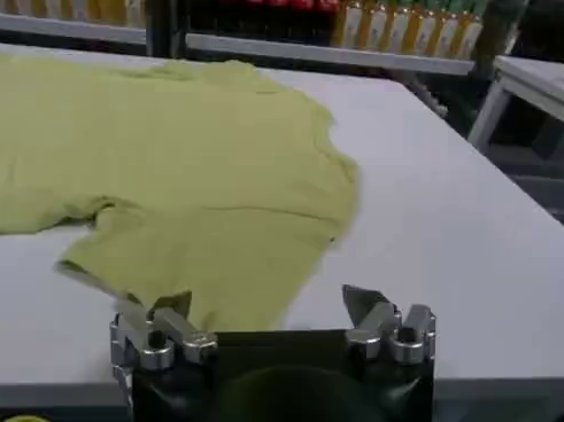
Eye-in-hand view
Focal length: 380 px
Report the depth value at the sleeve at x=209, y=248. [meters]
Answer:
About 0.282 meters.
Report the depth value at the point at x=303, y=224. [meters]
Answer:
About 0.328 meters.
Report the depth value at the point at x=440, y=335. [meters]
Answer:
About 0.258 meters.
Report the depth value at the point at x=232, y=84. [meters]
Answer:
About 0.592 meters.
Report the depth value at the point at x=152, y=167. [meters]
Answer:
About 0.361 meters.
